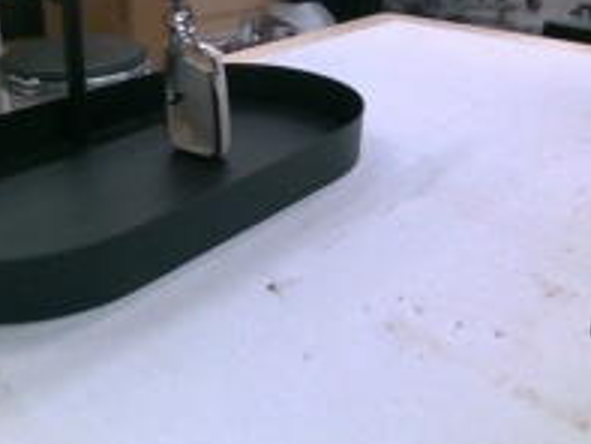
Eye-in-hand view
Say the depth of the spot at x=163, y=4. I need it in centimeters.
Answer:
Roughly 226.6 cm from the viewpoint.
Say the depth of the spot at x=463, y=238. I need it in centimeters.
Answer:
Roughly 32.4 cm from the viewpoint.
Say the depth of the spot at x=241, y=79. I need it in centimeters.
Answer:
Roughly 46.6 cm from the viewpoint.
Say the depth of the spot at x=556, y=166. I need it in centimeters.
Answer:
Roughly 40.0 cm from the viewpoint.
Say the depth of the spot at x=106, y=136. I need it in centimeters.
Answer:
Roughly 40.3 cm from the viewpoint.
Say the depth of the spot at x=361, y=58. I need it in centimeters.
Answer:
Roughly 59.3 cm from the viewpoint.
